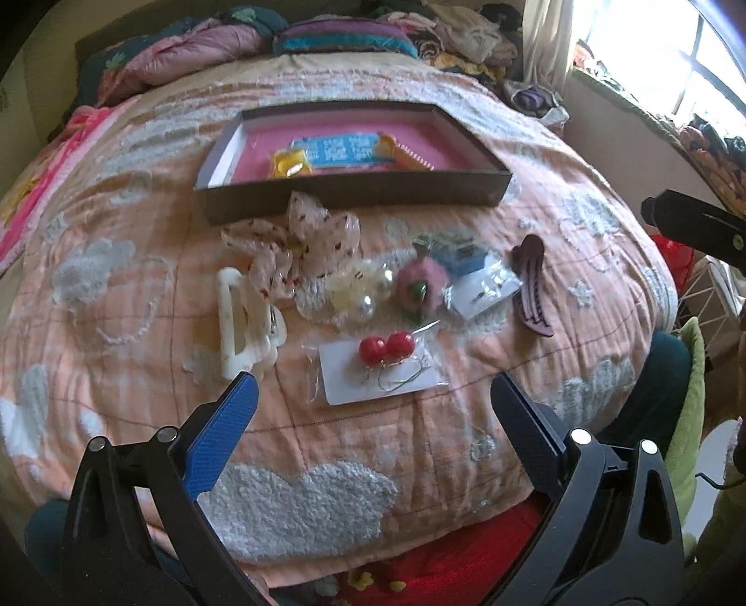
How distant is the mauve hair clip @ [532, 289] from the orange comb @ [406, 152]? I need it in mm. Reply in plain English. Around 193 millimeters, point to point.
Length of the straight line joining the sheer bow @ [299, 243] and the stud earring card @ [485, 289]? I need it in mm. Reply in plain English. The distance is about 140 millimeters.
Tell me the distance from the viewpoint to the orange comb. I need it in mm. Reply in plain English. Its depth is about 285 millimeters.
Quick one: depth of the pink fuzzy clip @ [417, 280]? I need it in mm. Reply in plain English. 184 millimeters from the camera.
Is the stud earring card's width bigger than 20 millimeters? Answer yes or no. Yes
